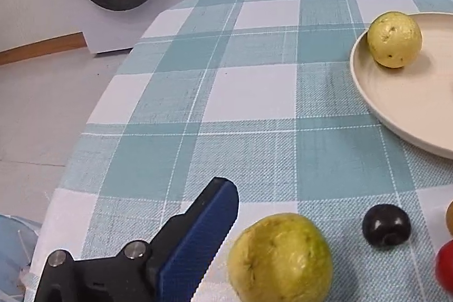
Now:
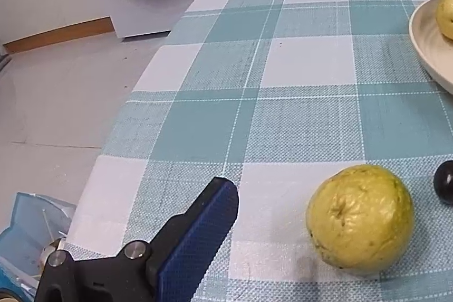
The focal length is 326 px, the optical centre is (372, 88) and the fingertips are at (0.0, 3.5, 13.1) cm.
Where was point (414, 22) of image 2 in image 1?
[356, 50]
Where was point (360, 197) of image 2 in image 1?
[270, 252]
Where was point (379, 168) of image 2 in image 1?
[297, 217]
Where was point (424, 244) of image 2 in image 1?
[352, 290]
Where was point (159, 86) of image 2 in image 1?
[110, 118]
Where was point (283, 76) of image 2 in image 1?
[226, 110]
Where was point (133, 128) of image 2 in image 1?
[86, 162]
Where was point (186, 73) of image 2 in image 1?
[135, 105]
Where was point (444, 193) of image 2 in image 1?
[373, 239]
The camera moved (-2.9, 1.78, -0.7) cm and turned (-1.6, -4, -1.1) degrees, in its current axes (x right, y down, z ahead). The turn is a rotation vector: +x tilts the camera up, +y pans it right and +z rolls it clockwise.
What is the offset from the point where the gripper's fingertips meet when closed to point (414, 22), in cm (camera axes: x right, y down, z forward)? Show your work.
Match in image 1: (356, 50)
Lens distortion: small
Corrected for the turn = (356, 50) rotated by (1.6, 4, 1.1) degrees = (380, 41)
Parallax in x = 380 - 414 = -34 px
Pixels from centre = 380 - 372 = 8 px
Depth = (focal length * move right - pixels from centre * move ahead) / parallax = (326 * (-2.9) - 8 * (-0.7)) / (-34) = (-945.4 - (-5.6)) / (-34) = -939.8 / (-34) = 27.6 cm
Right of the camera = (x - centre x) * depth / focal length = (414 - 372) * 27.6 / 326 = 3.6 cm
Down from the camera = (y - centre y) * depth / focal length = (22 - 88) * 27.6 / 326 = -5.6 cm
Offset = (right, down, depth) - fingertips = (3.6, -5.6, 27.6) - (0.0, 3.5, 13.1) = (3.6, -9.1, 14.5) cm
Would the fingertips close on that exact spot? no
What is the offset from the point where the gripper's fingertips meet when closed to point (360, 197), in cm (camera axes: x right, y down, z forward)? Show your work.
Match in image 1: (270, 252)
Lens distortion: too large to triangulate
Depth: about 12.4 cm
Right of the camera: about -0.5 cm
Down from the camera: about 4.3 cm
Offset = (right, down, depth) - fingertips = (-0.5, 4.3, 12.4) - (0.0, 3.5, 13.1) = (-0.5, 0.8, -0.7) cm
Would the fingertips close on that exact spot? yes
